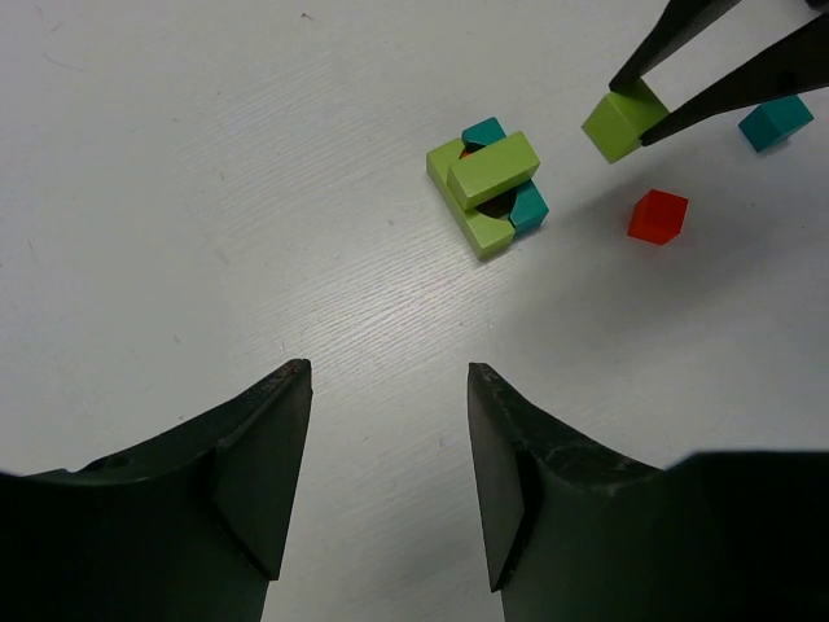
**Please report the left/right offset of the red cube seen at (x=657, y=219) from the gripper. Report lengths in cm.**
right 16.5 centimeters

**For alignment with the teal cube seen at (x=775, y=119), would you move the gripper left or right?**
right

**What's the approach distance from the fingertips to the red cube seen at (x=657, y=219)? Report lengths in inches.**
6.7 inches

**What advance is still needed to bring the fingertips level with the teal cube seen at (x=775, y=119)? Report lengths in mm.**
228 millimeters

